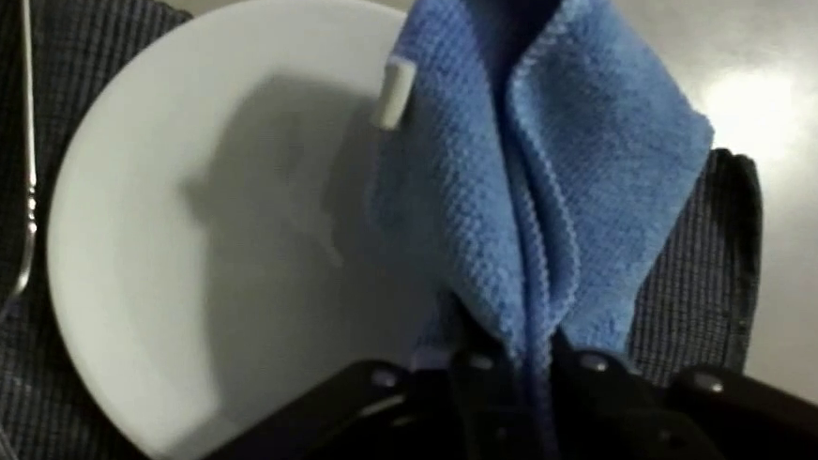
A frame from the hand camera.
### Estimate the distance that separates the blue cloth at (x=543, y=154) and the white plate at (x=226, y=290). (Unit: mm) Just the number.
90

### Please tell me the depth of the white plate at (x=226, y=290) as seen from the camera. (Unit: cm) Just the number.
18.3

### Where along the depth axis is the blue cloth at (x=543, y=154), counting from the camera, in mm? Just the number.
140

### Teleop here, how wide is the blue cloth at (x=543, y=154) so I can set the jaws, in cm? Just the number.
6.9

